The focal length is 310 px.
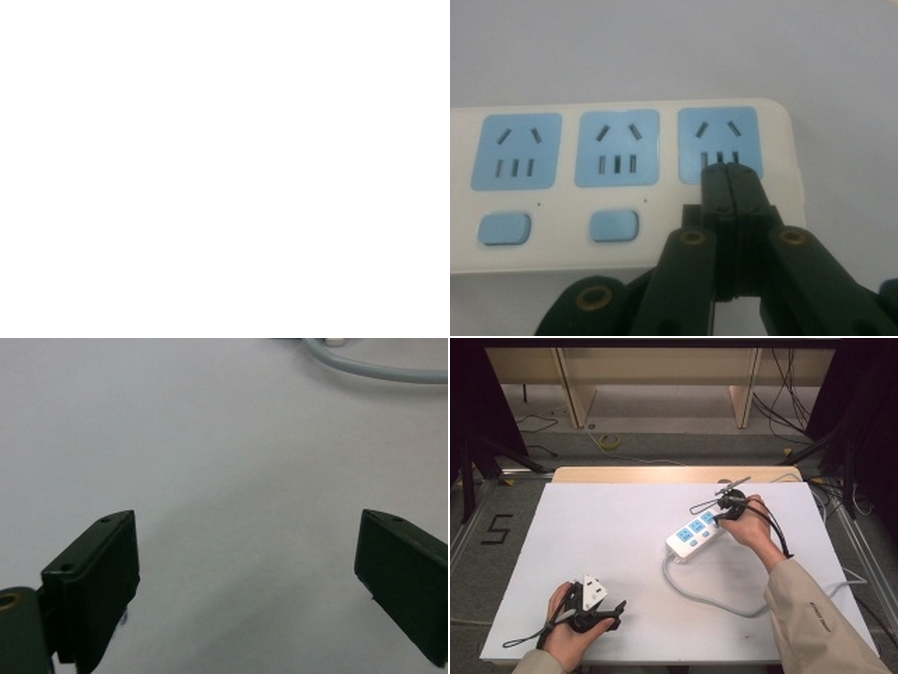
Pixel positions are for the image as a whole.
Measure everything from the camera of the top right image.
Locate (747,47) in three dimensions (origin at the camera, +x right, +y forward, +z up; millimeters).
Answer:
(44, 178, 72)

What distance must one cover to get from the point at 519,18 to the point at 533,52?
2.8 centimetres

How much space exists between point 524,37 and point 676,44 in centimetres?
9.2

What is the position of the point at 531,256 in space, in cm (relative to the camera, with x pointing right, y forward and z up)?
(-5.3, 11.9, -3.4)

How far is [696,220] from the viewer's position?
8.5cm

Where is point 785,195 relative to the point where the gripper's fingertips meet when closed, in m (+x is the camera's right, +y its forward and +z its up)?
(0.027, 0.008, -0.005)

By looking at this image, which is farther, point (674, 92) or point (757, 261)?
point (674, 92)

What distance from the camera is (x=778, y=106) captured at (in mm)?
133

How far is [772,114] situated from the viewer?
13.1 cm

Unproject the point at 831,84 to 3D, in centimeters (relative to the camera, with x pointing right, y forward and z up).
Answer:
(9.0, 16.7, 4.8)

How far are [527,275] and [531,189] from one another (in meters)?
0.046

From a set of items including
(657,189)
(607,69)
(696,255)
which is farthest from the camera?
(607,69)

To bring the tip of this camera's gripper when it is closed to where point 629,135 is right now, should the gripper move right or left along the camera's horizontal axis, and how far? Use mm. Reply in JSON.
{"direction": "left", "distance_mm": 36}

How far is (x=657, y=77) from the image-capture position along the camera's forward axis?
0.575 ft

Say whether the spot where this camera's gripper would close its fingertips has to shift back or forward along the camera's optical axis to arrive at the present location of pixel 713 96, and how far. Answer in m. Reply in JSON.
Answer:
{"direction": "forward", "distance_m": 0.058}

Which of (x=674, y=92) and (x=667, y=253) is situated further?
(x=674, y=92)

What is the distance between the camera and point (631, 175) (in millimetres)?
126

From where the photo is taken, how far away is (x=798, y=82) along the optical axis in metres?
0.168

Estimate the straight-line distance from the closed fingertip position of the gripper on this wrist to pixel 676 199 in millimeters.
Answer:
21

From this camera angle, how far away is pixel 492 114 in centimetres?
14.0

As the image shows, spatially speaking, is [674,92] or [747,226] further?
[674,92]

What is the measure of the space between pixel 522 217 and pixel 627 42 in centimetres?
11.7

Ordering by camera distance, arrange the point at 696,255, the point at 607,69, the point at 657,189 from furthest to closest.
the point at 607,69 → the point at 657,189 → the point at 696,255

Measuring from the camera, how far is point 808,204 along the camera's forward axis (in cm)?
14.6

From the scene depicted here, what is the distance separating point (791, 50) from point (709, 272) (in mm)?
159

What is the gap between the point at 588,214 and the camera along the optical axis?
0.400 feet
